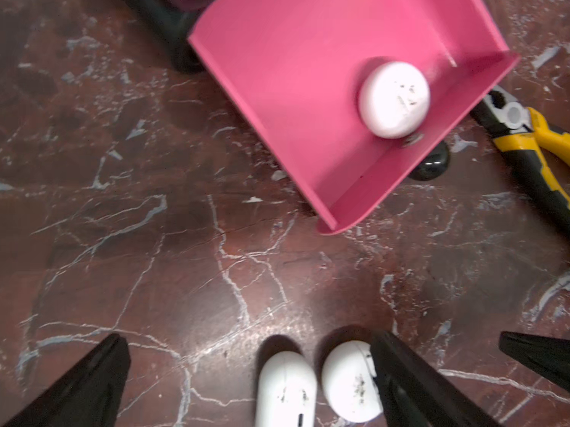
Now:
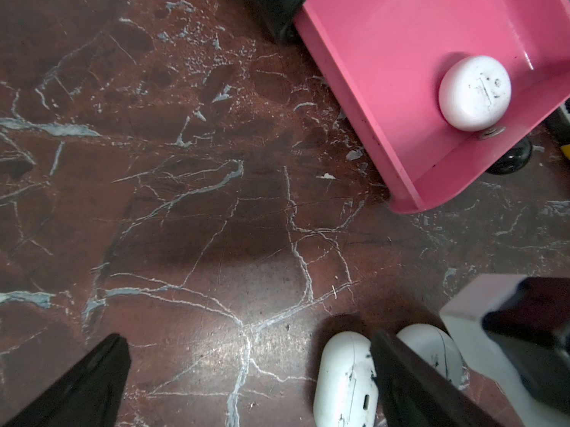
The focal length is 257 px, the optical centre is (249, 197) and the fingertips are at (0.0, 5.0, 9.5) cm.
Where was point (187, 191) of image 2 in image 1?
[109, 234]
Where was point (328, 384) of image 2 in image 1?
[263, 407]
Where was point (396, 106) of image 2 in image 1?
[313, 122]
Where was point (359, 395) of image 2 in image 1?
[292, 415]
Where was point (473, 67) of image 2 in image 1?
[387, 75]
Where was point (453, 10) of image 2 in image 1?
[368, 14]
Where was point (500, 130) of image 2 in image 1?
[419, 138]
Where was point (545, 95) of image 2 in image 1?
[459, 97]
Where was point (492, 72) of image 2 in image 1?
[407, 79]
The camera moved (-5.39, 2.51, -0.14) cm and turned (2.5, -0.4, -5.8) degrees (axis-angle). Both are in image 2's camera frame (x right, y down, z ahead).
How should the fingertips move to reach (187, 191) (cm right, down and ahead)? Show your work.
Match in image 1: (109, 234)
Lens distortion: small
Corrected for the turn = (109, 234) rotated by (-2.5, 0.4, 5.8) degrees = (107, 231)
Disparity in x = 107 - 187 = -80 px
Pixels from centre = 107 - 249 = -142 px
Depth = (focal length * move right - pixels from centre * move ahead) / disparity = (257 * (-5.39) - (-142) * (-0.14)) / (-80) = (-1385.23 - 19.88) / (-80) = -1405.11 / (-80) = 17.6 cm
Right of the camera = (x - centre x) * depth / focal length = (187 - 249) * 17.6 / 257 = -4.2 cm
Down from the camera = (y - centre y) * depth / focal length = (191 - 197) * 17.6 / 257 = -0.4 cm
Offset = (right, down, depth) - fingertips = (-4.2, -0.4, 17.6) - (0.0, 5.0, 9.5) = (-4.2, -5.4, 8.1) cm
Would closing now pinch that exact spot? no
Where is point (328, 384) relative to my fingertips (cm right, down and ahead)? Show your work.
Match in image 1: (263, 407)
Lens distortion: small
Corrected for the turn = (263, 407) rotated by (-2.5, 0.4, 5.8) degrees = (243, 427)
Disparity in x = 243 - 328 = -85 px
Pixels from centre = 243 - 249 = -6 px
Depth = (focal length * move right - pixels from centre * move ahead) / disparity = (257 * (-5.39) - (-6) * (-0.14)) / (-85) = (-1385.23 - 0.84) / (-85) = -1386.07 / (-85) = 16.3 cm
Right of the camera ≈ 5.1 cm
Down from the camera ≈ 11.1 cm
Offset = (right, down, depth) - fingertips = (5.1, 11.1, 16.3) - (0.0, 5.0, 9.5) = (5.1, 6.1, 6.8) cm
Would closing now pinch that exact spot? no
